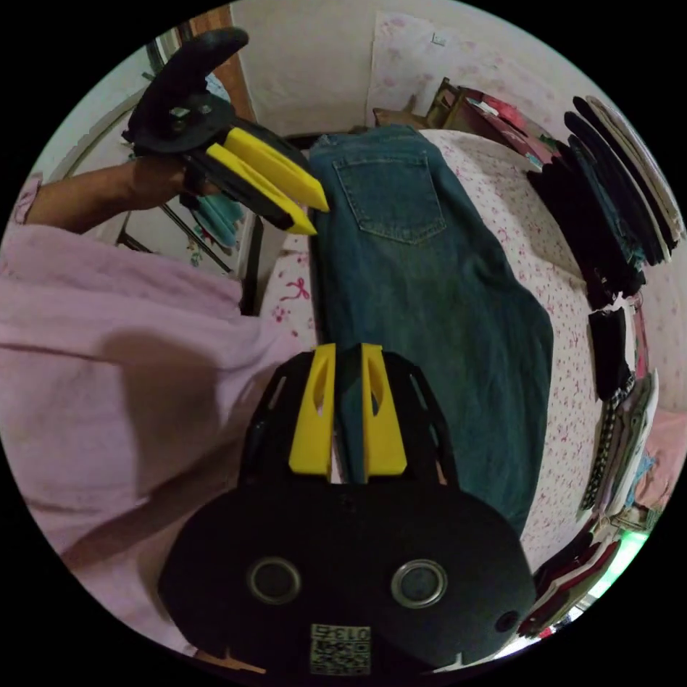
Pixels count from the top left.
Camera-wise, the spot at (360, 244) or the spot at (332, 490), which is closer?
The spot at (332, 490), by the look of it.
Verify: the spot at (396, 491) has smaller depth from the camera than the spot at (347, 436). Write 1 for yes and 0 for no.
1
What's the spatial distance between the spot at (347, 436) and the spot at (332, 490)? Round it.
About 19 centimeters, straight-line.
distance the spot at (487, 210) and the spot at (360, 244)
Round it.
~33 centimeters
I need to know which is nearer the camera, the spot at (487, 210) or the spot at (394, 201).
The spot at (394, 201), by the look of it.
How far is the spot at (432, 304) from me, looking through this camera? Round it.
It's roughly 25 centimeters from the lens.
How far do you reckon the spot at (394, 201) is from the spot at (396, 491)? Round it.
About 34 centimeters.
